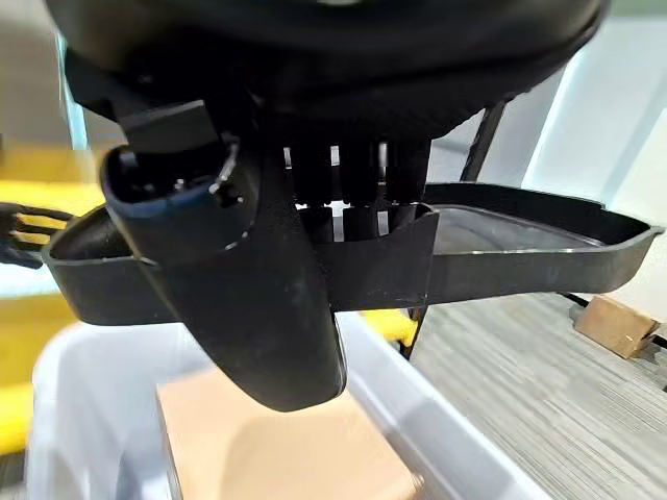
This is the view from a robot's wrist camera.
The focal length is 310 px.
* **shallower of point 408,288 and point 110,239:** point 408,288
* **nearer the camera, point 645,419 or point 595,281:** point 595,281
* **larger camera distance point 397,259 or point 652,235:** point 652,235
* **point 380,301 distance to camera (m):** 0.094
